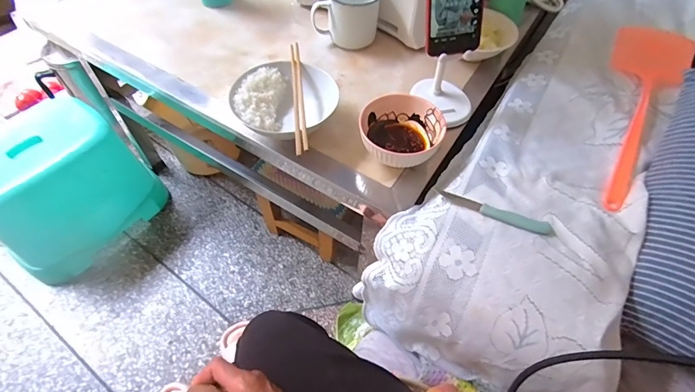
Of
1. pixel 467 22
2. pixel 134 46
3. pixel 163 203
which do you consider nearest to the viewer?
pixel 467 22

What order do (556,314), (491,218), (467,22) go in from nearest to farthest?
1. (556,314)
2. (491,218)
3. (467,22)

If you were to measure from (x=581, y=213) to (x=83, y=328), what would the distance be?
1.067 m

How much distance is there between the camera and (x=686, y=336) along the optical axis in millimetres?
436

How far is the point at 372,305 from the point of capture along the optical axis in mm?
509

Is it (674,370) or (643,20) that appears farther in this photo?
(643,20)

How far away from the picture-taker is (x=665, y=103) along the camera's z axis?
2.051ft

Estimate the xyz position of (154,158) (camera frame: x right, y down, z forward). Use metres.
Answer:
(-0.597, -0.115, 1.166)

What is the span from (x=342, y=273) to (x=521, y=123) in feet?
1.953

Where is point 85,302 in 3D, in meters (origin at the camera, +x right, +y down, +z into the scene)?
(-0.658, 0.266, 0.945)

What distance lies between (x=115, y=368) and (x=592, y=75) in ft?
3.757

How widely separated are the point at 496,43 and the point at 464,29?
0.592ft

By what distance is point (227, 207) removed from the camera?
3.662 feet

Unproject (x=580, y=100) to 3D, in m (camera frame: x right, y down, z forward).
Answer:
(0.384, -0.156, 0.619)

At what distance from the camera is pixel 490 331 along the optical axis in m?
0.406

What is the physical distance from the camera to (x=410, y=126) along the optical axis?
22.11 inches

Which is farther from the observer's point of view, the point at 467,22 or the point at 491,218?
the point at 467,22

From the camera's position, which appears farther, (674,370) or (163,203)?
(163,203)

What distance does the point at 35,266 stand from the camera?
3.060ft

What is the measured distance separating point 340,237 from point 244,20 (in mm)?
470

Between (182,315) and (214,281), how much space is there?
0.108m

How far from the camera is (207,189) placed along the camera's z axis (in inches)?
45.40

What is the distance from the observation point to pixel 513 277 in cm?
41.7
